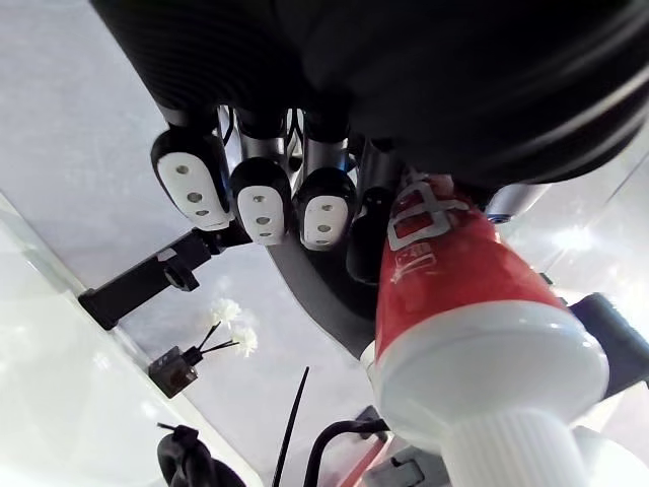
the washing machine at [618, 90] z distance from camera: can't see any washing machine
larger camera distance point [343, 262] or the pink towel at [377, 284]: pink towel not found
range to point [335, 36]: 5.5 cm
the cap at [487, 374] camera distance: 6.4 cm
